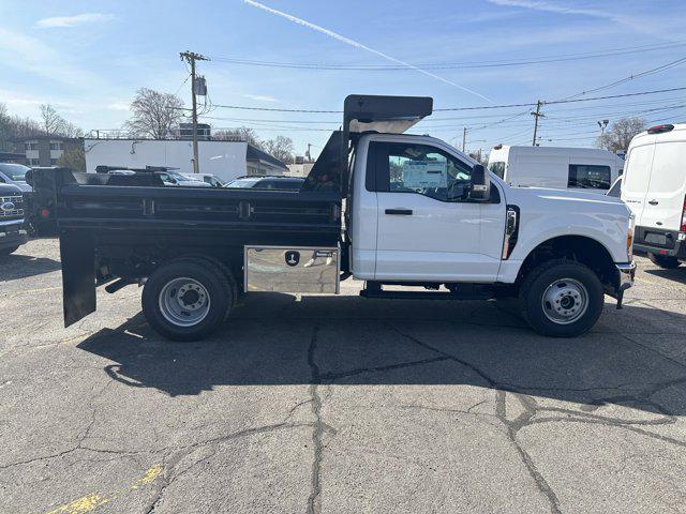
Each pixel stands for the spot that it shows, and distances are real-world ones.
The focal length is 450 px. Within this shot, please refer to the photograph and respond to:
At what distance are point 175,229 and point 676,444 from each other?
15.7 feet

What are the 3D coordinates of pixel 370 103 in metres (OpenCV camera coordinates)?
(0.29, -1.63, 4.79)

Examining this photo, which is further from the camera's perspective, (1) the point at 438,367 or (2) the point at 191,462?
(1) the point at 438,367

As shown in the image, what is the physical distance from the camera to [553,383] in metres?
4.16

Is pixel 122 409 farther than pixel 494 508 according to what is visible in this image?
Yes

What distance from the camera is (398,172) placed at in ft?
16.7

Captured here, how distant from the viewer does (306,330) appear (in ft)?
18.2

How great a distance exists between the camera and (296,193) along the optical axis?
4.97 m

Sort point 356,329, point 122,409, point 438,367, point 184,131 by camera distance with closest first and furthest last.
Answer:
point 122,409 → point 438,367 → point 356,329 → point 184,131

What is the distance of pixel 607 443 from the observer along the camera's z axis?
321cm

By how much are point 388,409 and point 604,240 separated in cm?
337

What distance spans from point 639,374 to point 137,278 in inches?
216

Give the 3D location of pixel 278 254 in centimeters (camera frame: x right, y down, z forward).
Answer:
(-71, -3, 496)

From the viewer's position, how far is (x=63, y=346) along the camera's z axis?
16.2 ft

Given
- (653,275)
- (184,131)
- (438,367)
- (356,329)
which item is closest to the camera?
(438,367)

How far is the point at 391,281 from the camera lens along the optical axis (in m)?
5.21

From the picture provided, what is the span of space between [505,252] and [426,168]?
51.6 inches

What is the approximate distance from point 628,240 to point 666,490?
10.8 feet

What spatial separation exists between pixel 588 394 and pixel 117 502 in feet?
12.2

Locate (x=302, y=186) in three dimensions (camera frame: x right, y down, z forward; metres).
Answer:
(-0.45, -0.79, 5.11)

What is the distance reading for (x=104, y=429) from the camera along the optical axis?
3330 millimetres

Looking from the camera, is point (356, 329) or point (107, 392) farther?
point (356, 329)

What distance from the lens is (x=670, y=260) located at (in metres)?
9.68
